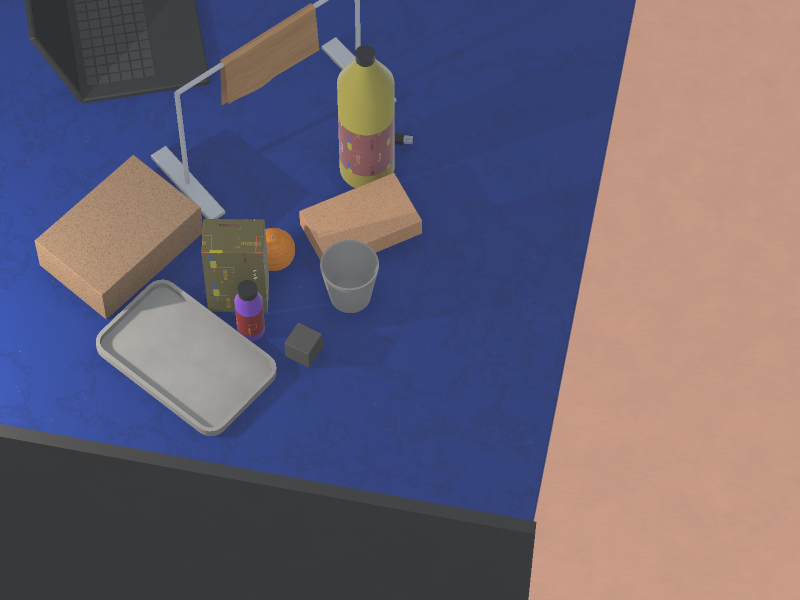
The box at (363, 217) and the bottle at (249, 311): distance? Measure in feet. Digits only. 0.9
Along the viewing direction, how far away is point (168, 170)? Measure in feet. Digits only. 14.0
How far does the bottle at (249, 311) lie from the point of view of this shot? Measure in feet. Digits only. 13.3
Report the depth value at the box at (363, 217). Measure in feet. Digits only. 13.8
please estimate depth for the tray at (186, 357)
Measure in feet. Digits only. 13.5
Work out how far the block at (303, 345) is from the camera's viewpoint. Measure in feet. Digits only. 13.4
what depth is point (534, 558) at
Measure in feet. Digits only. 15.3
